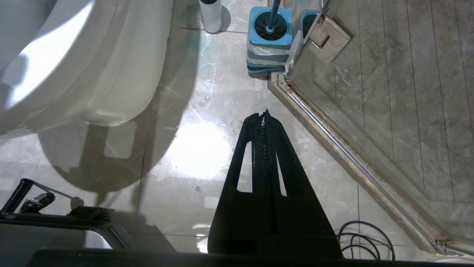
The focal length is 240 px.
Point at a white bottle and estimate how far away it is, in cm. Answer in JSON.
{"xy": [211, 15], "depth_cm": 65.2}
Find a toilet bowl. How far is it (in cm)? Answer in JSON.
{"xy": [93, 74], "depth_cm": 34.2}
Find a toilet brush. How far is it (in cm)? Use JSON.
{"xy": [272, 20], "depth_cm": 54.5}
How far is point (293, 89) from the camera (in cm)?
65.7
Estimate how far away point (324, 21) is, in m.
0.41
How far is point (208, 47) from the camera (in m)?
0.72
